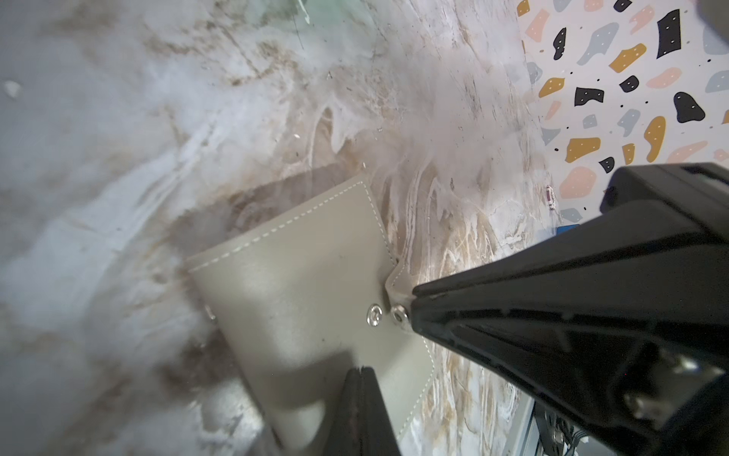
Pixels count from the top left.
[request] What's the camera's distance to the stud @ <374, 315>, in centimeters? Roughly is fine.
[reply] 11
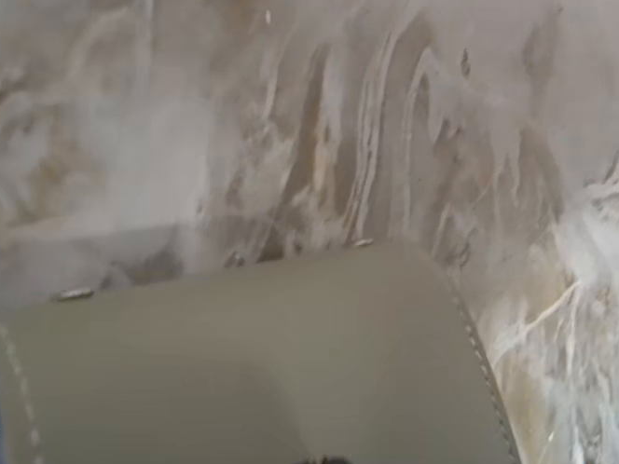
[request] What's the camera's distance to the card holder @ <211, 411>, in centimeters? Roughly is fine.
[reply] 10
